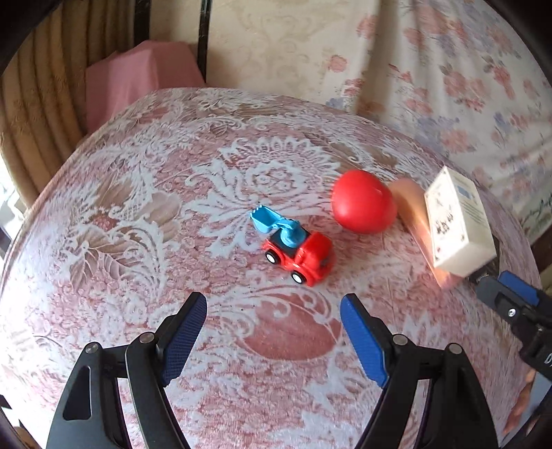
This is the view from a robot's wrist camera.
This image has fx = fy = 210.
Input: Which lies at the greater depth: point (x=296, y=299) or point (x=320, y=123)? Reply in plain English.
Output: Depth comparison of point (x=296, y=299) and point (x=320, y=123): the farther is point (x=320, y=123).
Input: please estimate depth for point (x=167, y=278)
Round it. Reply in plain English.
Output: The camera is separated from point (x=167, y=278) by 6 inches.
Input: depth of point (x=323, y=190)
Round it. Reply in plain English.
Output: The range from the camera to point (x=323, y=190) is 9 inches.
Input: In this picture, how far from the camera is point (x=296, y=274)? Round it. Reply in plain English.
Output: Looking through the camera, point (x=296, y=274) is about 6 inches away.
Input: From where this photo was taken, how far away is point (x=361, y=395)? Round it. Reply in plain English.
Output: The estimated depth of point (x=361, y=395) from the camera is 5 inches.
